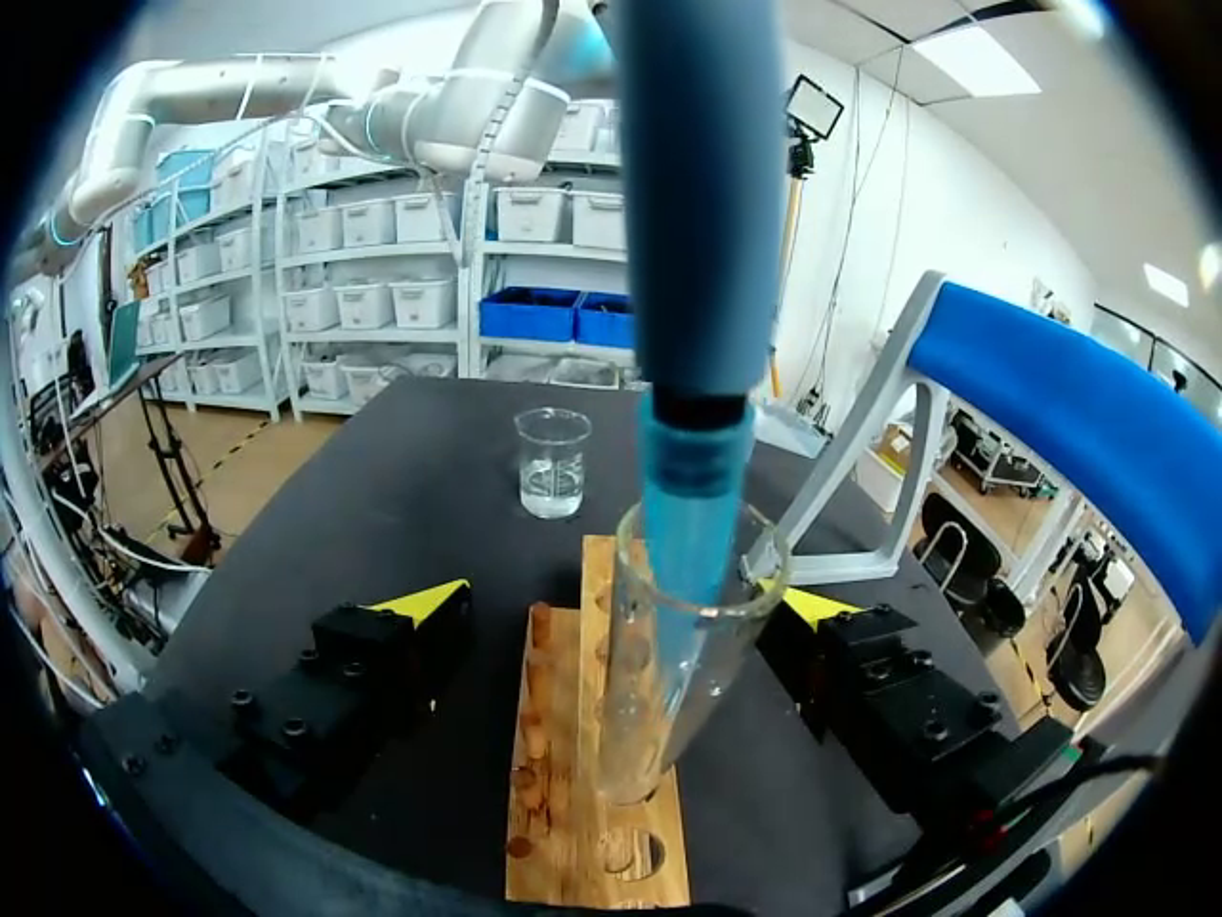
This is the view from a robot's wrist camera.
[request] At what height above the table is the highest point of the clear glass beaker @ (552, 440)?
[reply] Its top is 81 mm up.
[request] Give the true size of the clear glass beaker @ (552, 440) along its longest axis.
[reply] About 100 mm, I think.
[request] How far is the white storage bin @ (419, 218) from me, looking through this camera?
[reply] The white storage bin @ (419, 218) sits about 1434 mm away.
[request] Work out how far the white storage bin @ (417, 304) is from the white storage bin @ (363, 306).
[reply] Around 305 mm.
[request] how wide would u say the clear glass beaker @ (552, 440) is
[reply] It's about 54 mm across.
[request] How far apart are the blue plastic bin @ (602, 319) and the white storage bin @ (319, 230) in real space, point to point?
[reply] Around 1559 mm.
